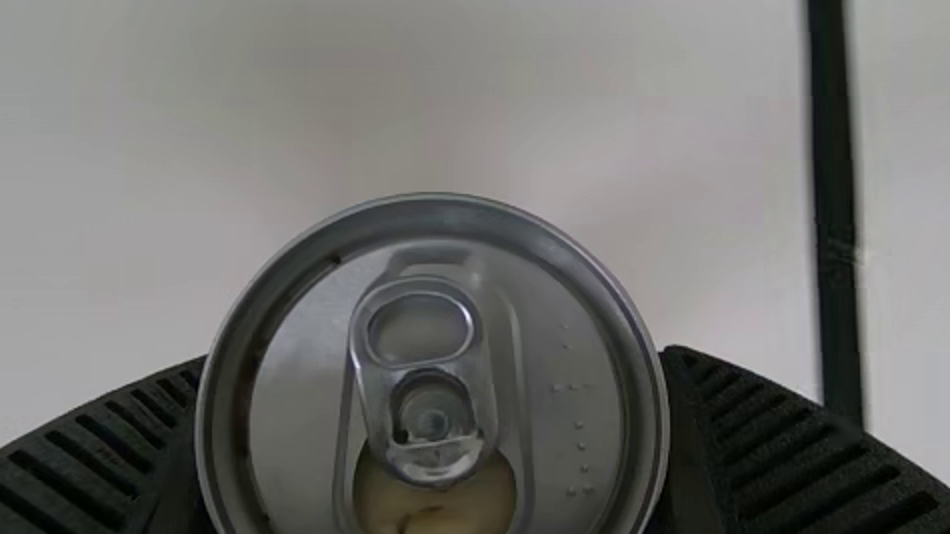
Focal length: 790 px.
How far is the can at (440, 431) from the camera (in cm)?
9.1
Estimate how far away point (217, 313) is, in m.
0.30
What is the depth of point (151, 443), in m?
0.10
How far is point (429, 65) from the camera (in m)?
0.31
